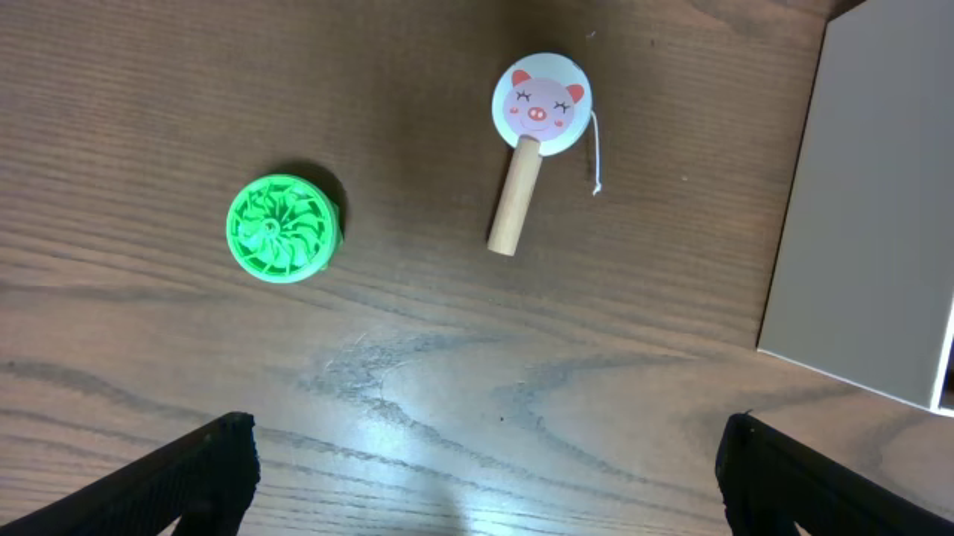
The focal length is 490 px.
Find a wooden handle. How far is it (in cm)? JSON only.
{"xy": [525, 163], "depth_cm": 23.9}
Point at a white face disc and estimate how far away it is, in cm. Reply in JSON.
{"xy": [541, 104], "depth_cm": 23.8}
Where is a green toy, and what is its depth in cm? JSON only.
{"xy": [283, 230], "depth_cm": 22.8}
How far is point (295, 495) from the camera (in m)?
0.261
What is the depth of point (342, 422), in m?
0.260
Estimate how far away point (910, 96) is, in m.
0.202
